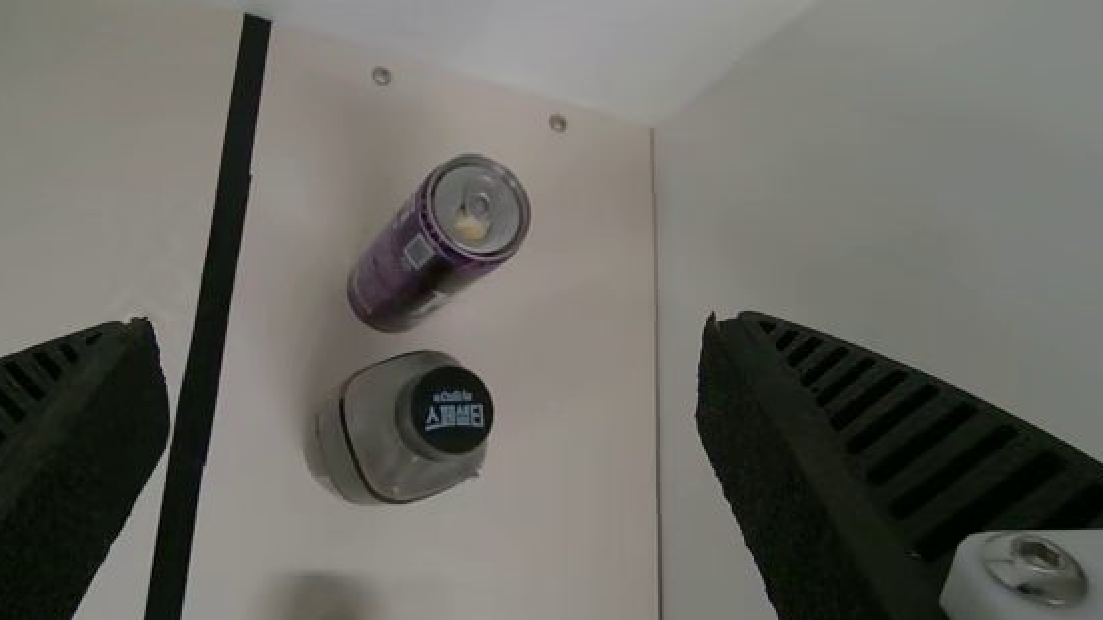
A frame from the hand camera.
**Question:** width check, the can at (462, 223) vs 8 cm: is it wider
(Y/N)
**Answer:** N

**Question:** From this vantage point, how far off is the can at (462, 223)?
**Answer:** 37.5 cm

